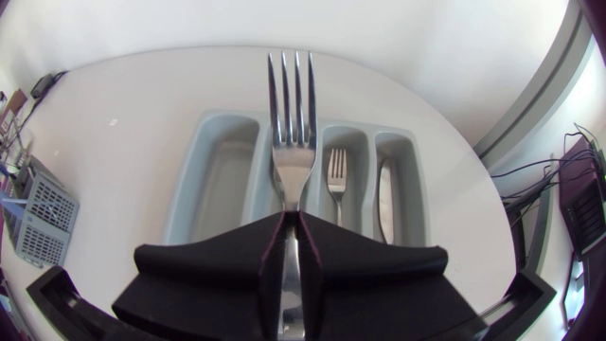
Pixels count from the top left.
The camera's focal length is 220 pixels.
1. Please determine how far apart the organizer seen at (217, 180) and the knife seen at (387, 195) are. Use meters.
0.228 meters.
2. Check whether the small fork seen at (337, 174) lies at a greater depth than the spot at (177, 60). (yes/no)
No.
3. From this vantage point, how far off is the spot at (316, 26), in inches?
16.0 inches.
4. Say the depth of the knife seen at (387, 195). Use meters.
0.267 meters.
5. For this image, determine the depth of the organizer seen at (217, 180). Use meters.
0.273 meters.
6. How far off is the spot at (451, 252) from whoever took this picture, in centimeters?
22.7 centimeters.
